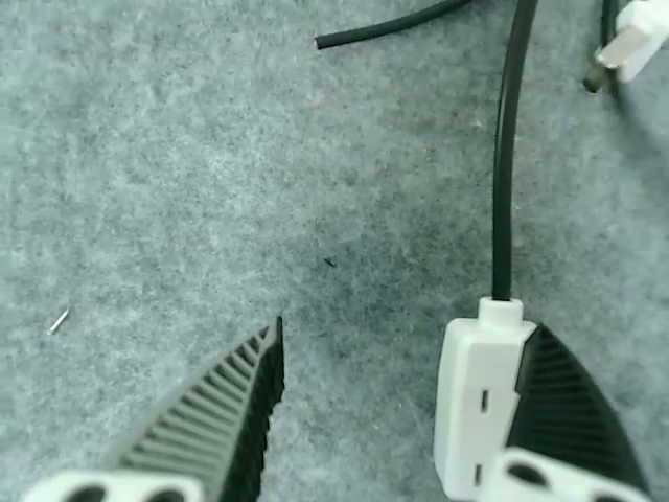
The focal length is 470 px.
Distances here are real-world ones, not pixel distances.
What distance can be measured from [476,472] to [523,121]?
0.11 m

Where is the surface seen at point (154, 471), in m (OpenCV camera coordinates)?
(-0.029, 0.036, 0.076)

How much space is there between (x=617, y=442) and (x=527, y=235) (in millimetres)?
83

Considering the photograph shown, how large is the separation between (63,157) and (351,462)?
0.13 meters

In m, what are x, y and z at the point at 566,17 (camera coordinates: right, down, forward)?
(0.076, -0.076, 0.153)

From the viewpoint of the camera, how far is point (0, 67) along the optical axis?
0.495ft

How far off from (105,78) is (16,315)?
0.263 feet

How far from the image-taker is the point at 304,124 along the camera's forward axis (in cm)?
15.2

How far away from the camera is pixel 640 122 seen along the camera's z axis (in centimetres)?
15.3

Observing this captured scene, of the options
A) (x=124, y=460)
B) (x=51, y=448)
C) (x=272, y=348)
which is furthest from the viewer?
(x=51, y=448)

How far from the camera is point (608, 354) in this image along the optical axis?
152 mm

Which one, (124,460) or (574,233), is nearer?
(124,460)

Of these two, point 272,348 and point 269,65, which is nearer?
point 272,348

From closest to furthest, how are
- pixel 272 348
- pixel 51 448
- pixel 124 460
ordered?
1. pixel 124 460
2. pixel 272 348
3. pixel 51 448

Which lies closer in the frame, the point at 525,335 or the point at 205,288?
the point at 525,335

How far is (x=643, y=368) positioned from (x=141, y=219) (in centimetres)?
16.8

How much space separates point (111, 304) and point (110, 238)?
21 mm

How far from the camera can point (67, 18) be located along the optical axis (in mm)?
152

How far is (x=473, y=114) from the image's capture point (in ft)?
0.50

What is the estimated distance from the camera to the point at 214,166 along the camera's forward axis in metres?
0.15

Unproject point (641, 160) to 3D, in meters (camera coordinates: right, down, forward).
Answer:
(0.100, -0.029, 0.153)

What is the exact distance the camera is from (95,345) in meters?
0.15

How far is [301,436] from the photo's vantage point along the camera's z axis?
150 mm
